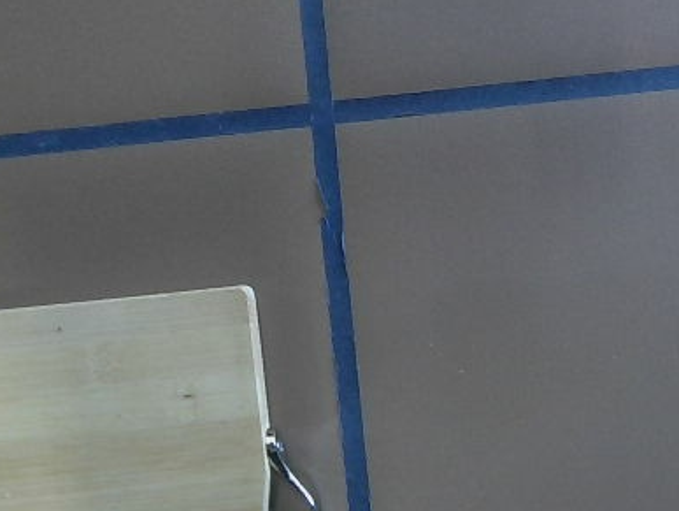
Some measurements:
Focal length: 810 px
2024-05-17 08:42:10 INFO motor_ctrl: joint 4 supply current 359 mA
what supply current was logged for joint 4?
359 mA
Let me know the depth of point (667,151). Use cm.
The depth is 34.5 cm.
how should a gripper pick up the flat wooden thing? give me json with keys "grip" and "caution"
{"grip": "pinch it by an edge, away from the metal part", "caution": "keep it level and don't drag it over the tape"}
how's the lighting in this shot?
it's fairly dim and even, with no harsh shadows.
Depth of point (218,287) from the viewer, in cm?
It's about 36.2 cm away.
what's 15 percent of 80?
it's 12
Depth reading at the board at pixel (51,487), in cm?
Its depth is about 35.8 cm.
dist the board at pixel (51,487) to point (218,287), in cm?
About 11.0 cm apart.
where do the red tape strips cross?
the tape is blue, not red; it crosses near the top middle
